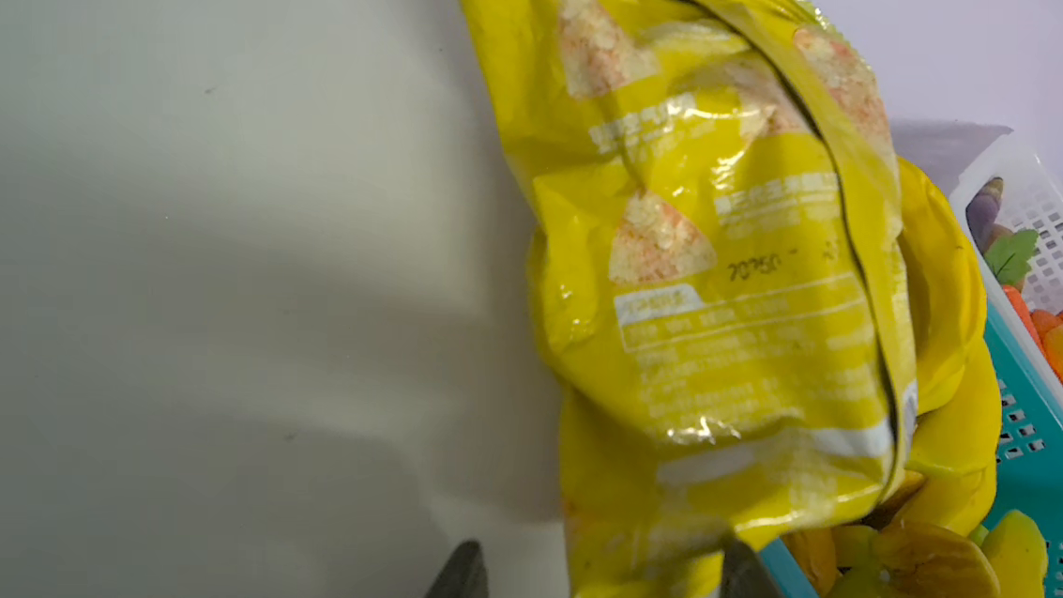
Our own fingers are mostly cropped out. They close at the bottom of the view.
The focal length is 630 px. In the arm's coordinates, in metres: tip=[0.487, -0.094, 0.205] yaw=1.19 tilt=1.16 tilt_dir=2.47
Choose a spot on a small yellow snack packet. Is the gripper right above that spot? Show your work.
Small yellow snack packet: pixel (693, 127)
Going straight down, the gripper lands at: (605, 586)
Error right in the image ~ -0.002 m
Error up in the image ~ 0.062 m
Image right, in the arm's axes = (cos(yaw), sin(yaw)) = (cos(1.19), sin(1.19)) = (0.372, 0.928)
Image up, in the arm's axes = (-sin(yaw), cos(yaw)) = (-0.928, 0.372)
Move = error right * image right + error up * image up = -0.002 * (0.372, 0.928) + 0.062 * (-0.928, 0.372) = (-0.058, 0.021) m
Target = tip + move = (0.487, -0.094) + (-0.058, 0.021) = (0.429, -0.073) m
Distance to move = sqrt((-0.058)**2 + 0.021**2) = 0.062 m
Lined up (within 0.02 m)? 0.062 >= 0.02, so no
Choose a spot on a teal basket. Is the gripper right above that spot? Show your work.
Teal basket: pixel (1050, 483)
Going straight down, the gripper lands at: (605, 586)
Error right in the image ~ 0.401 m
Error up in the image ~ 0.086 m
Image right, in the arm's axes = (cos(yaw), sin(yaw)) = (cos(1.19), sin(1.19)) = (0.372, 0.928)
Image up, in the arm's axes = (-sin(yaw), cos(yaw)) = (-0.928, 0.372)
Move = error right * image right + error up * image up = 0.401 * (0.372, 0.928) + 0.086 * (-0.928, 0.372) = (0.069, 0.404) m
Target = tip + move = (0.487, -0.094) + (0.069, 0.404) = (0.556, 0.310) m
Distance to move = sqrt(0.069**2 + 0.404**2) = 0.410 m
Lined up (within 0.02 m)? 0.410 >= 0.02, so no
